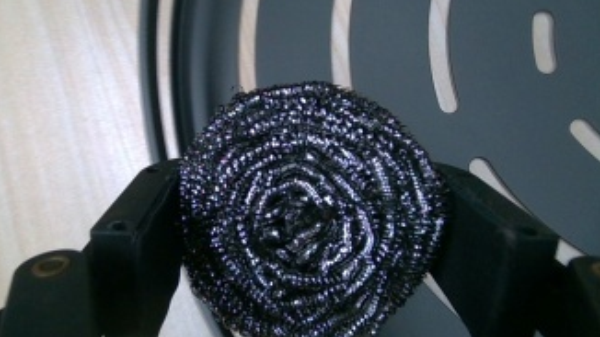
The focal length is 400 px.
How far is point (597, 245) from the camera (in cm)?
15.0
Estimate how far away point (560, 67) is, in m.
0.158
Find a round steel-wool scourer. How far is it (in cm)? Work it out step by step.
Position in the image: (313, 188)
Opposite edges: (212, 312), (394, 118)
Apparent size = √((394 - 212)² + (312 - 118)²) = 266 px
Physical size ≈ 4.8 cm
Distance from the camera = focal length × physical size / apparent size = 400 × 4.8 / 266 = 7.2 cm
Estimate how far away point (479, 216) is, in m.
0.071
